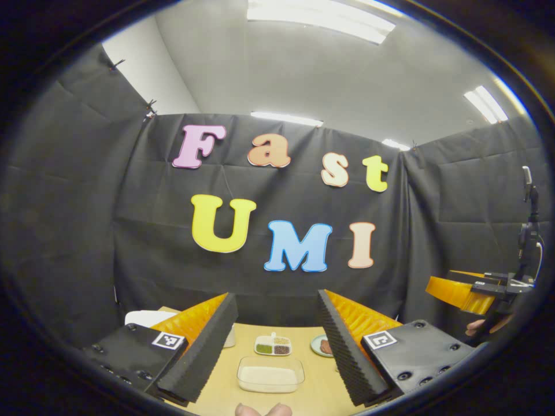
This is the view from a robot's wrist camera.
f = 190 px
Of pixel column 396, row 258 and the small divided dish seen at column 273, row 345, which has the smaller depth? Reply in plain English.

The small divided dish seen at column 273, row 345 is nearer the lens.

Along the viewing direction, how far away is pixel column 140, row 180? Round it. Reply in plain English.

Its depth is about 1.0 meters.

Pixel column 324, row 101 — depth? Round it. Reply in plain English.

Looks like 2.3 meters.

How much distance separates the camera from pixel column 316, row 100? Round it. Reply in plain English.

Looks like 2.3 meters.

what is distance of pixel column 319, row 112 to the camera
Round it. Reply in plain English.

Its depth is about 2.6 meters.

What distance is pixel column 407, row 256 from the camera at? Round it. Reply in plain English.

I'd estimate 0.8 meters.

Range to pixel column 373, row 99? Round it. Reply in plain English.

Looks like 1.9 meters.

Estimate, in the real 3D scene, the distance from the small divided dish seen at column 273, row 345 to pixel column 373, row 99. Round it. Reply in plain English.

They're about 3.2 meters apart.

